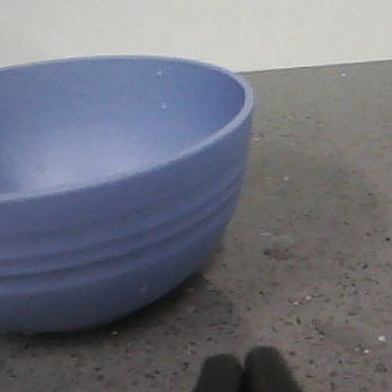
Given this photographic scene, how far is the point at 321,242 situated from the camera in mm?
300

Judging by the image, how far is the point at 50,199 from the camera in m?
0.19

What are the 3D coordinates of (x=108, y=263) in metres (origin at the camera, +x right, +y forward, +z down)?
(-0.026, 0.212, 0.020)

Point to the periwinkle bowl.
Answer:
(45, 182)

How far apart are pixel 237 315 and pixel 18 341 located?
0.08 meters

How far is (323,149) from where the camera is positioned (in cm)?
39.7

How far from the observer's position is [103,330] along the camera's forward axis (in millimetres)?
261

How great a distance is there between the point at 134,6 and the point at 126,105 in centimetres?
25.1

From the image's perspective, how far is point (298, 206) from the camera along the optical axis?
1.093 ft

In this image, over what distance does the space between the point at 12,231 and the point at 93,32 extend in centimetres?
39.5

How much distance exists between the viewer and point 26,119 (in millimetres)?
325

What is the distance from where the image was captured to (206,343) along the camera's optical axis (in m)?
0.25

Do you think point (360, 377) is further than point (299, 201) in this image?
No

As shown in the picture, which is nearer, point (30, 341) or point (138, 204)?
point (138, 204)

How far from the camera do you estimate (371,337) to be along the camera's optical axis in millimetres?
239

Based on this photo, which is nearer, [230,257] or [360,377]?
[360,377]

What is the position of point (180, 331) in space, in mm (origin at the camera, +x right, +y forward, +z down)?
(-5, 255, 49)

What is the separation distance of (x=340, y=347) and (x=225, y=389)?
14.8 centimetres
